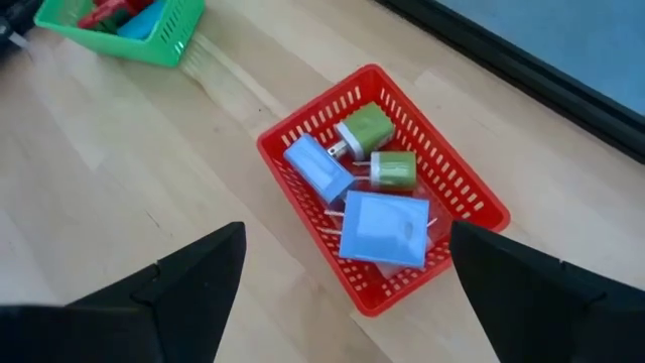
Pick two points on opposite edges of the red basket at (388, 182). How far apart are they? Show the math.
Real size ~ 15.3 cm
Opposite edges: (321, 95), (441, 272)
Size in pixels = sqrt((441 - 321)**2 + (272 - 95)**2) = 214 px
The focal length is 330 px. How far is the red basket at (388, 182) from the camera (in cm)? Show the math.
Distance = focal length * real size / size in pixels = 330 * 15.3 / 214 = 23.6 cm
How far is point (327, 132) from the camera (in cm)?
28.2
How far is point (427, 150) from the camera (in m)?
0.247
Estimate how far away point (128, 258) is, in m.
0.307
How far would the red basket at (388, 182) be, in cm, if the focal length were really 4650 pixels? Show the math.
Distance = focal length * real size / size in pixels = 4650 * 15.3 / 214 = 332.5 cm
